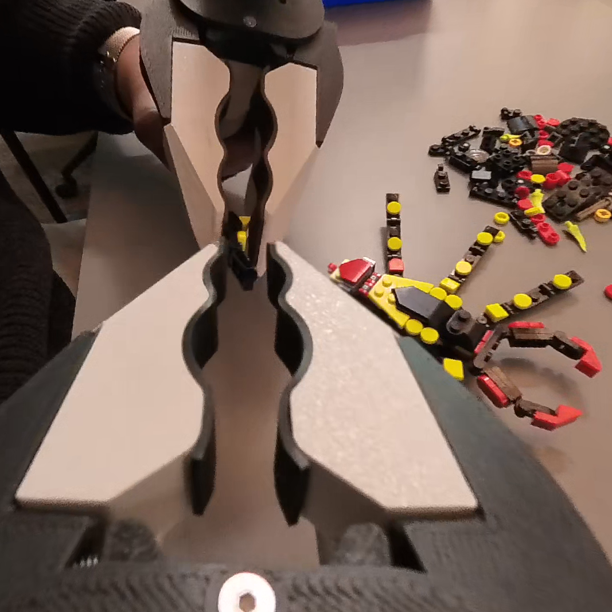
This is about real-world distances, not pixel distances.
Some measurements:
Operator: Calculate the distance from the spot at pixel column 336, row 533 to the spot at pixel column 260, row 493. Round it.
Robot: 14 cm.
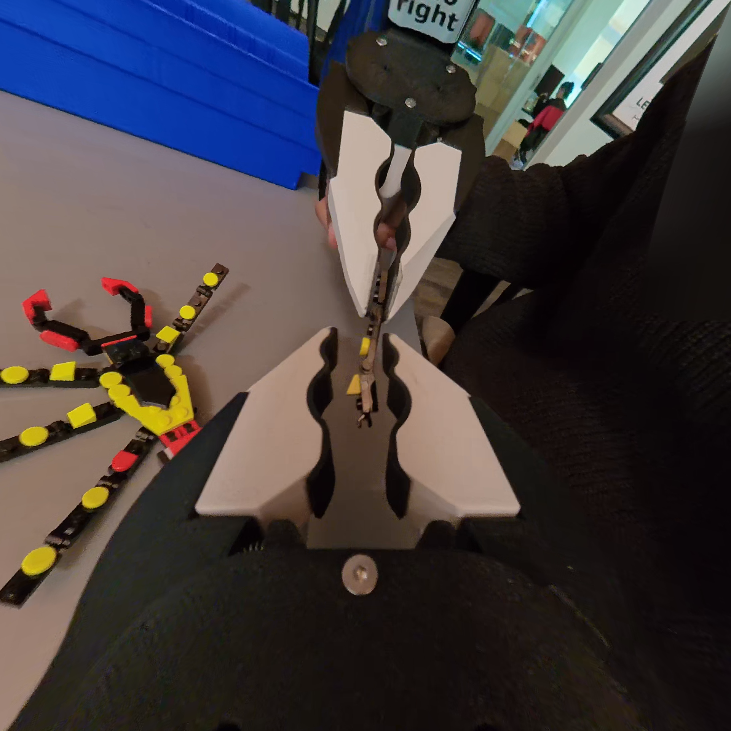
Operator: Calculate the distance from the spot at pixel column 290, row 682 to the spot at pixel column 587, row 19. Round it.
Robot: 480 cm.
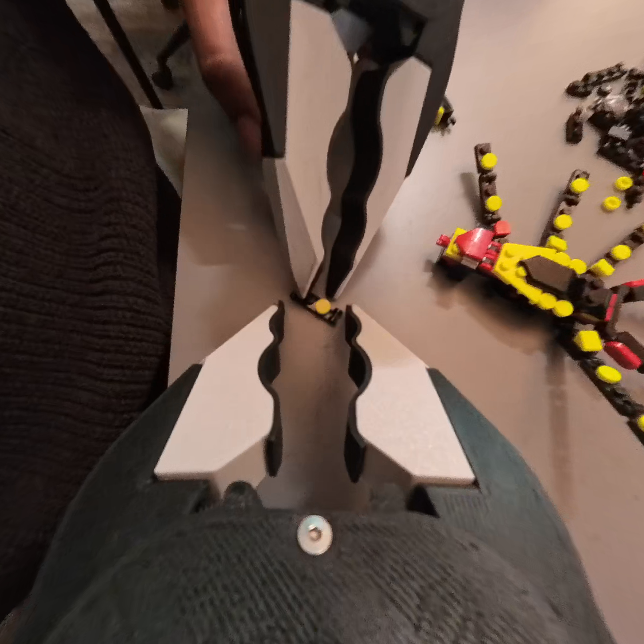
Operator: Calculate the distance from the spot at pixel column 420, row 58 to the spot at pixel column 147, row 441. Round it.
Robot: 16 cm.
